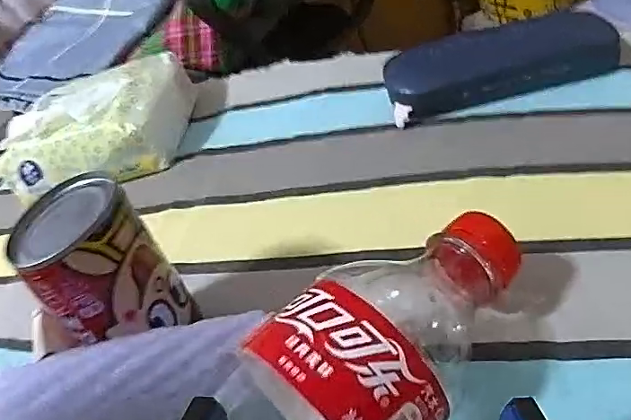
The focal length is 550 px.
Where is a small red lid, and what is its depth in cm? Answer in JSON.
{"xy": [477, 231], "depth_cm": 17.8}
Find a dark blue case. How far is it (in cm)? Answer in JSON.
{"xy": [468, 68], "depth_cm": 29.4}
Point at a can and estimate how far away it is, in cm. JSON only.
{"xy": [83, 250], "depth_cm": 16.5}
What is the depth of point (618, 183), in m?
0.232
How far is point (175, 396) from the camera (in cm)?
16.1
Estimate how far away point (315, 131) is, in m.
0.324
